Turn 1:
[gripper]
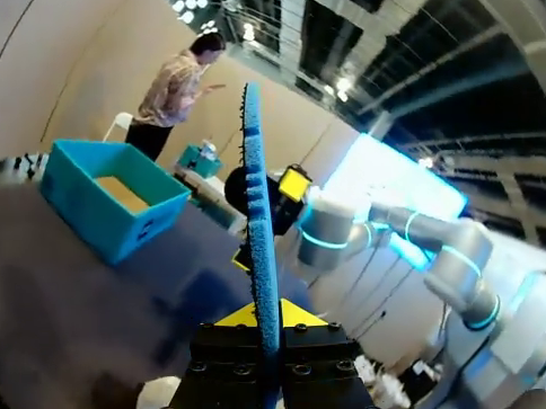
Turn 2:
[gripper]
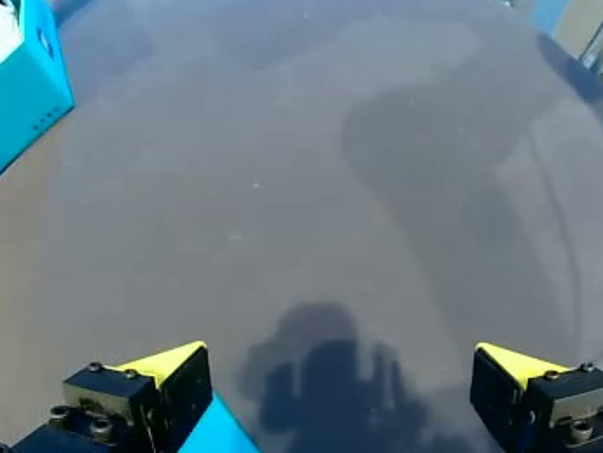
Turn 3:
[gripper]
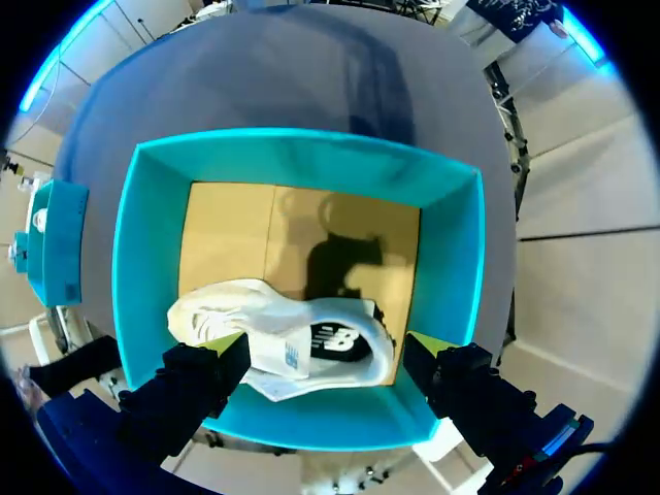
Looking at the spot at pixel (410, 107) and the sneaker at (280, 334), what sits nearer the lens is the sneaker at (280, 334).
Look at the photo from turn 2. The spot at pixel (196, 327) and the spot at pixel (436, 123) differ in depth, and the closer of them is the spot at pixel (196, 327).
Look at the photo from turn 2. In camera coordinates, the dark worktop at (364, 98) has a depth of 0.4 metres.
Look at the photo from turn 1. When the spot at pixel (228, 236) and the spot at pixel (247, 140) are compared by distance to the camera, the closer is the spot at pixel (247, 140).
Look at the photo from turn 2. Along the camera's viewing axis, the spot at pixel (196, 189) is 0.4 metres out.
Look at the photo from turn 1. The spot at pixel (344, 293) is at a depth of 2.3 metres.
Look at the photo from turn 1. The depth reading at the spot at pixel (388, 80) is 4.7 metres.
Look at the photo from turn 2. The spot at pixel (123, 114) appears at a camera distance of 0.4 metres.
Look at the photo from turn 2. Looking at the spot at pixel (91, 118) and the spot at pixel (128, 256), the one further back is the spot at pixel (91, 118).
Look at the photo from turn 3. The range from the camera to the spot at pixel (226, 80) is 0.3 metres.
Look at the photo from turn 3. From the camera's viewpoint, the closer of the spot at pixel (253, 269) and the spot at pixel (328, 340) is the spot at pixel (328, 340).
